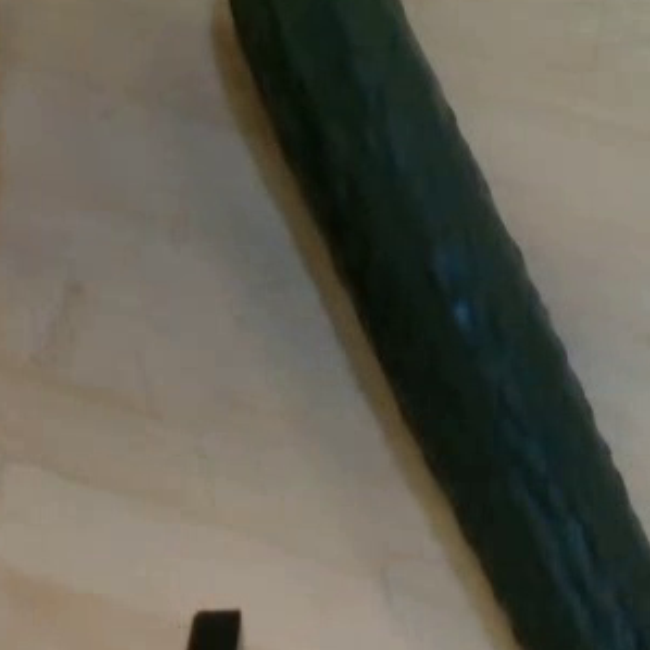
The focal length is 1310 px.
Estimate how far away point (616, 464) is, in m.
0.302
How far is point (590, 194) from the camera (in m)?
0.313
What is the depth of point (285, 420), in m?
0.313
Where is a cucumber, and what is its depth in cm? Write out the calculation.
Pixel: (494, 407)
Edges: (411, 431), (566, 357)
Span in the image = sqrt((566 - 411)^2 + (431 - 357)^2) = 172 px
True span ≈ 3.8 cm
Depth = focal length * true span / span in the image = 1310 * 3.8 / 172 = 28.9 cm
